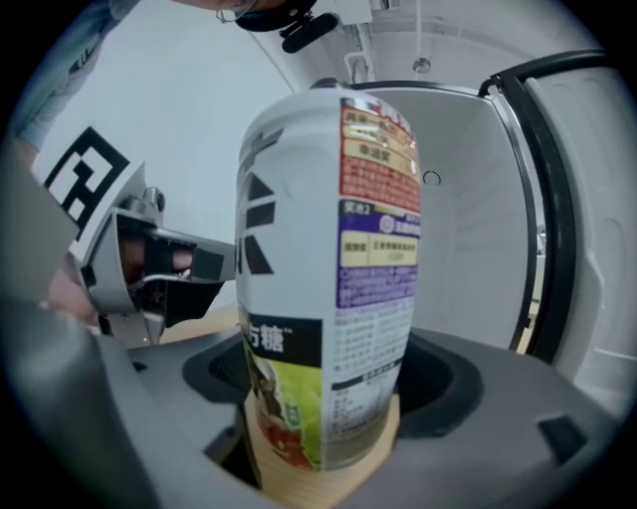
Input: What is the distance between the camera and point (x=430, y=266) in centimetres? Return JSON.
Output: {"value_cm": 30.9}
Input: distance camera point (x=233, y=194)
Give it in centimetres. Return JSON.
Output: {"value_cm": 57.6}
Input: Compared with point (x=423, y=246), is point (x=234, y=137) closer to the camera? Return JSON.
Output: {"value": false}
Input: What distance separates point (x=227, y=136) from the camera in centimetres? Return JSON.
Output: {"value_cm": 49.4}
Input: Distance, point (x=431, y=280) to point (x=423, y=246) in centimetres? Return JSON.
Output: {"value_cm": 8.6}
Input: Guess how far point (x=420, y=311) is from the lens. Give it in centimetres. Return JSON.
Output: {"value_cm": 31.5}
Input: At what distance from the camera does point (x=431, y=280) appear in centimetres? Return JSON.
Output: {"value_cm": 30.8}
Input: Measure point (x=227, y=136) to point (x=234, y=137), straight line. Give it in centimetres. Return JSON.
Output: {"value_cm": 4.0}
